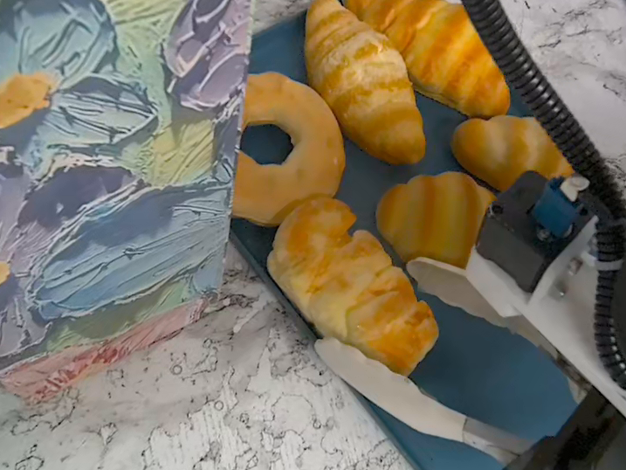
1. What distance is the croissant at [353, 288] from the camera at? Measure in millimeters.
333mm
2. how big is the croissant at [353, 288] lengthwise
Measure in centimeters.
11.0cm
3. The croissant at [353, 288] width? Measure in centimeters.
5.9cm
